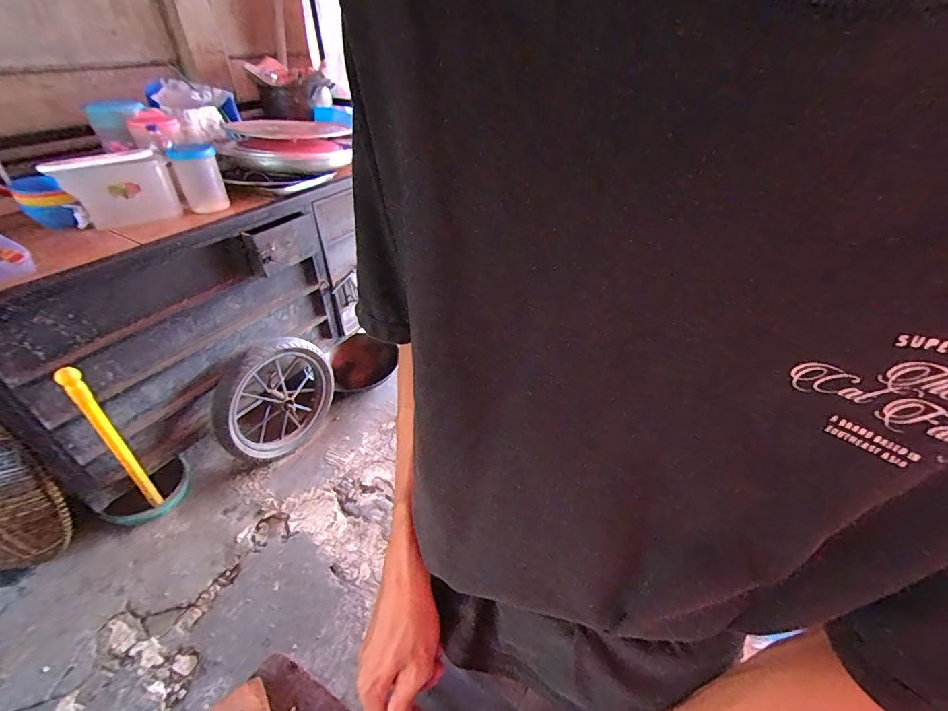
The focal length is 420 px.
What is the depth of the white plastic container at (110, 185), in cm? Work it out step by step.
Opposite edges: (37, 167), (183, 212)
Real size ≈ 43.4 cm
Apparent size = √((183 - 37)² + (212 - 167)²) = 153 px
Distance from the camera = focal length × real size / apparent size = 420 × 43.4 / 153 = 119.1 cm
